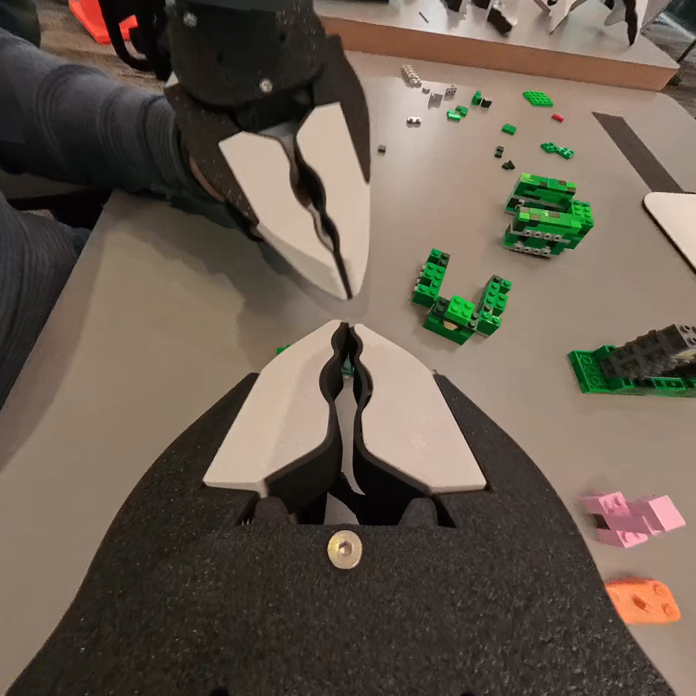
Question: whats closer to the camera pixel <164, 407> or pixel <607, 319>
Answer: pixel <164, 407>

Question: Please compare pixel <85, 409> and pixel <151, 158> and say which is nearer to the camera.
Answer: pixel <85, 409>

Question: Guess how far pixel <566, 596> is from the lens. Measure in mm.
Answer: 48

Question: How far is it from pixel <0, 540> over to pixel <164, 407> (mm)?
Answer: 85

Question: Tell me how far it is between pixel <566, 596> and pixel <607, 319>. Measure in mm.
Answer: 277

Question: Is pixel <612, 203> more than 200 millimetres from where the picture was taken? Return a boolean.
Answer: True

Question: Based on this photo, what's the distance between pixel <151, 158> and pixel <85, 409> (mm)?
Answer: 183

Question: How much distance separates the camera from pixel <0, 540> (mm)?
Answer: 138

